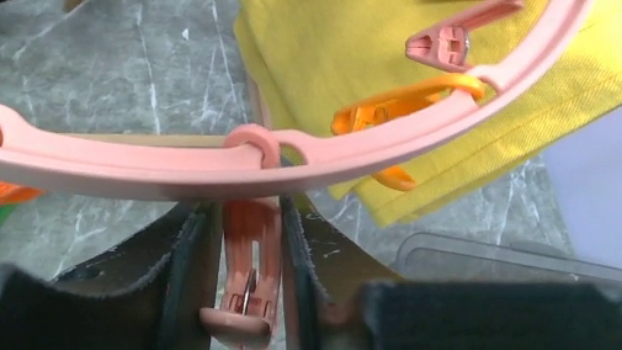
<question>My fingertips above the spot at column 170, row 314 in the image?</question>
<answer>Yes.</answer>
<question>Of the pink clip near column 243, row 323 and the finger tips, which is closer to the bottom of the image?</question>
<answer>The pink clip near column 243, row 323.</answer>
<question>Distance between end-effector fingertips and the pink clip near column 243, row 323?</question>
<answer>0.051m.</answer>
